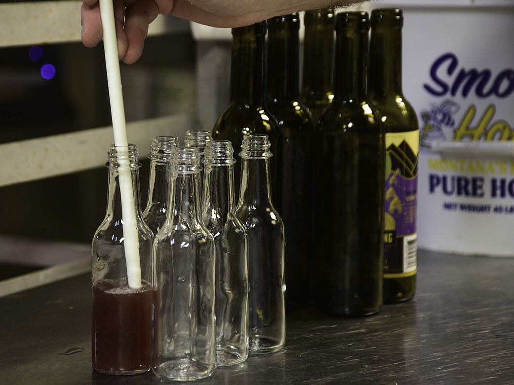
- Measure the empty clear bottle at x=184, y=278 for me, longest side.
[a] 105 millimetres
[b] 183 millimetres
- [b] 183 millimetres
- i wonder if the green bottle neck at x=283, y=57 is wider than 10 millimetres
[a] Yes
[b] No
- [a] Yes
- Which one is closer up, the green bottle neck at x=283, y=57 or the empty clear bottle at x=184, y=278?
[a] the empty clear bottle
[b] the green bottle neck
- [a] the empty clear bottle
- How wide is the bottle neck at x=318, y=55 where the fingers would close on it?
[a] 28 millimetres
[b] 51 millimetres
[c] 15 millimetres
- [a] 28 millimetres
